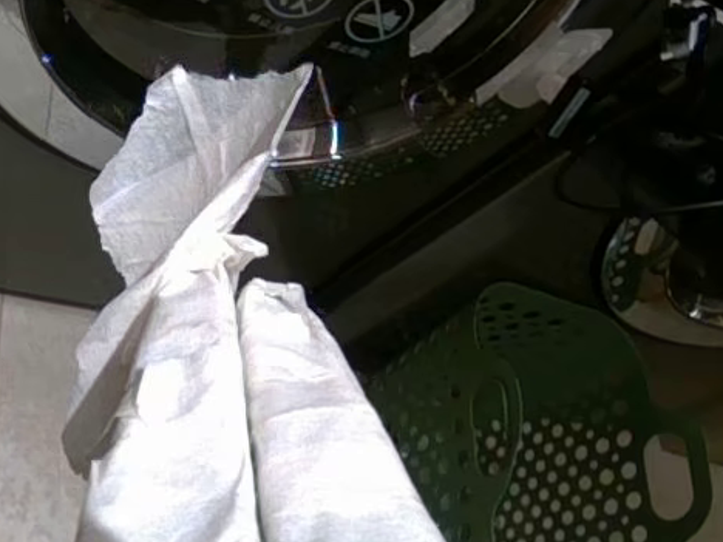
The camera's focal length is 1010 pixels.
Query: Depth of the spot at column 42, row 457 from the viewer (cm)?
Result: Around 111.0cm.
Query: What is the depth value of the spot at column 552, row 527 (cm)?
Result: Around 132.5cm.
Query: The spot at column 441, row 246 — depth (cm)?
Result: Around 123.2cm.
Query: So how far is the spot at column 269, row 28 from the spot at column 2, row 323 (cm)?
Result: Around 53.0cm.
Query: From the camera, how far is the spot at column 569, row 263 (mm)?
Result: Around 1213mm.
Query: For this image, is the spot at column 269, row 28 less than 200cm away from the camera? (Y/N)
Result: Y.
